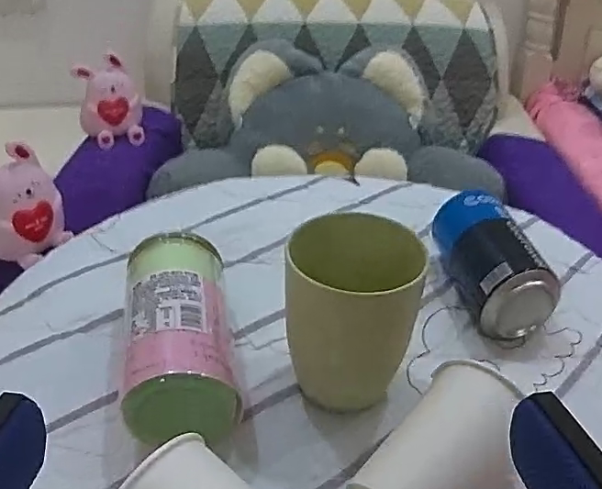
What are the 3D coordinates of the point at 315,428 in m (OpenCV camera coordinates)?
(0.009, 0.109, 0.323)

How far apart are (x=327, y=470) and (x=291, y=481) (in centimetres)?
2.2

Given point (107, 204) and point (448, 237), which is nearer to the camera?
point (448, 237)

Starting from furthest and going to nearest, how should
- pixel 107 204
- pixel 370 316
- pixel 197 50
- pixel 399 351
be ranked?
pixel 197 50 → pixel 107 204 → pixel 399 351 → pixel 370 316

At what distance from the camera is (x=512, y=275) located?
360mm

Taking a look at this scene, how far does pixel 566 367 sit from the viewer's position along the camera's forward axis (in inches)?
14.35

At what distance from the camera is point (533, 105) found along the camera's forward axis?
3.967 ft

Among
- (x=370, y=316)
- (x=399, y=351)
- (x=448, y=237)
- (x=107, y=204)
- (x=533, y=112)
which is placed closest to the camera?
(x=370, y=316)

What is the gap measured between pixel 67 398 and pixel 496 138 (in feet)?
3.13

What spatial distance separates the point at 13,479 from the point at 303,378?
0.25 metres

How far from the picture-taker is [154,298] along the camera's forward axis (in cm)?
31.8

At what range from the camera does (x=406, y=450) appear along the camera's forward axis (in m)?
0.25

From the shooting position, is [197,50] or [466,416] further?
[197,50]

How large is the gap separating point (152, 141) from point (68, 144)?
1.106 feet

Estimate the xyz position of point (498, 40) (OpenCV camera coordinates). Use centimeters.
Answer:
(42.4, -42.9, 109.6)

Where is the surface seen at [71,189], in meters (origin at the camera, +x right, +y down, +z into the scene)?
(-0.353, -0.084, 0.817)

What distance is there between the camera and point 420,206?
53.5 centimetres

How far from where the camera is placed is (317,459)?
30.5 cm

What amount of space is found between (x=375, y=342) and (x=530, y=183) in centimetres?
71.3

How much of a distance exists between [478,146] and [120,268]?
85.6cm

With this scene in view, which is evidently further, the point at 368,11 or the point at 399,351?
the point at 368,11

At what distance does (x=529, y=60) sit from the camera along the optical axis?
1.20 metres

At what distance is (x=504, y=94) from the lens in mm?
1121
